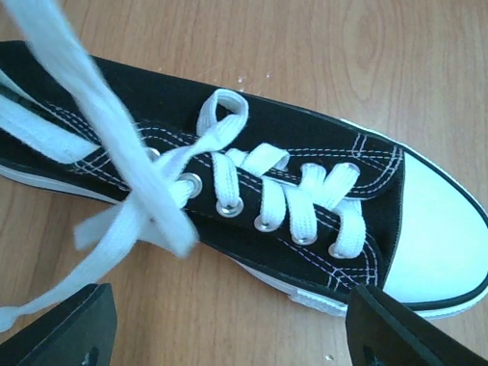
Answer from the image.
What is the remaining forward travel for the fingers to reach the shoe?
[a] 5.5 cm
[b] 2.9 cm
a
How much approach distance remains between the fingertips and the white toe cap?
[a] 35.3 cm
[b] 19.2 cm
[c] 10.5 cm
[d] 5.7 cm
d
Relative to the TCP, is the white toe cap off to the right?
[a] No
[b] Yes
b
